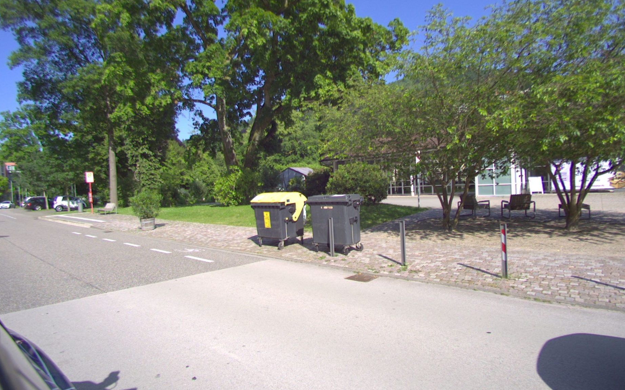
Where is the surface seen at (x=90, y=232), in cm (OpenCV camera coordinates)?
(-997, 166, 1518)

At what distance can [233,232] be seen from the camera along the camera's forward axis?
12.6 meters

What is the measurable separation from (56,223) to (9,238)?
9.98 meters

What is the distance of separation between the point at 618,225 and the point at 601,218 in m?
1.13

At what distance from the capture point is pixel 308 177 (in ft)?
126

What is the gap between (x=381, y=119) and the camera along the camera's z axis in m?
9.15

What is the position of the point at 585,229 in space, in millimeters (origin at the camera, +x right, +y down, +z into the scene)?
(6777, 821, 8486)

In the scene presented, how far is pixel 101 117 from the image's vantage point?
28172mm

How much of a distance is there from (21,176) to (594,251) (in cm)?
5020

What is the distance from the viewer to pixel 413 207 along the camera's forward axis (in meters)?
16.1

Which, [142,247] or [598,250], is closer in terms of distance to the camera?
[598,250]

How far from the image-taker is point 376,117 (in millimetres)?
8802

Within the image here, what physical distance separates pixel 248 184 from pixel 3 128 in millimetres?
63750

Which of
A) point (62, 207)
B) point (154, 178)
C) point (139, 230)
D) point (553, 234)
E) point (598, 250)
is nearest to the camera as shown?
point (598, 250)

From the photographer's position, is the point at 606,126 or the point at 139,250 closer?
the point at 606,126

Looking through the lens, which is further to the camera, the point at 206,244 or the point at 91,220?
the point at 91,220

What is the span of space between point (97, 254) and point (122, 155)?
2155 inches

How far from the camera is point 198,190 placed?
4619 cm

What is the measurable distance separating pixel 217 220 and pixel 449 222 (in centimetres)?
1037

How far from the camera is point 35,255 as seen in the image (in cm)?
900

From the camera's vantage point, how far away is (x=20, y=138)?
56379mm

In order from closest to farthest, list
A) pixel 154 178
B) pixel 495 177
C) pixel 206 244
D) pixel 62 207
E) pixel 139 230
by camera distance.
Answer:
pixel 495 177 < pixel 206 244 < pixel 139 230 < pixel 62 207 < pixel 154 178

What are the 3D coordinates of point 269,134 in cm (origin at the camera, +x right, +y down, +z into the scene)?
(-348, -479, 2738)
